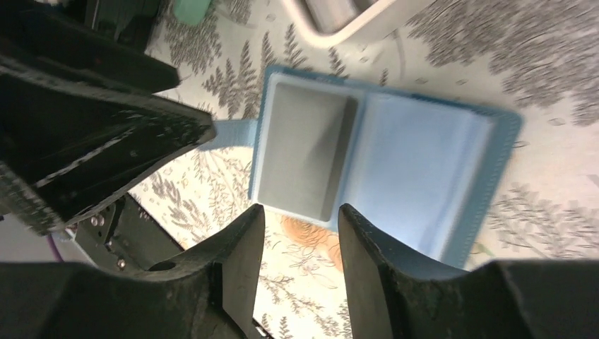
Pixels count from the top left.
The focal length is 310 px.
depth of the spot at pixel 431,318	5 cm
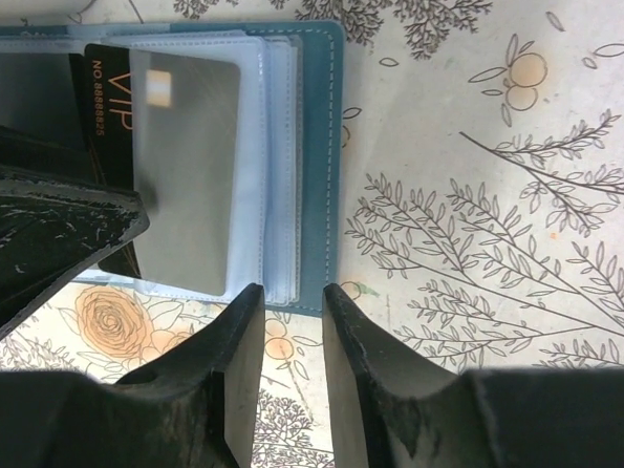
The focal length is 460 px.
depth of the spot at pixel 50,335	22 cm
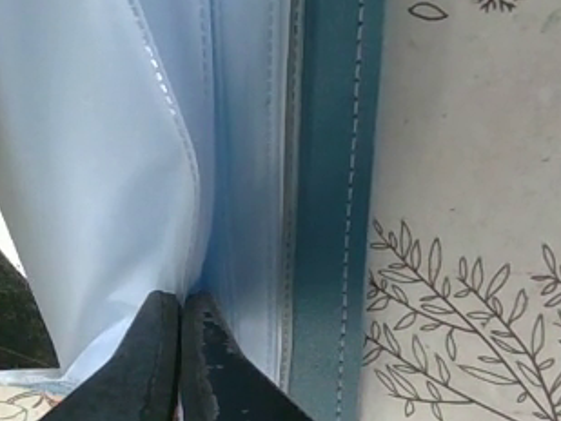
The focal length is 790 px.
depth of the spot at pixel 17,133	14 cm
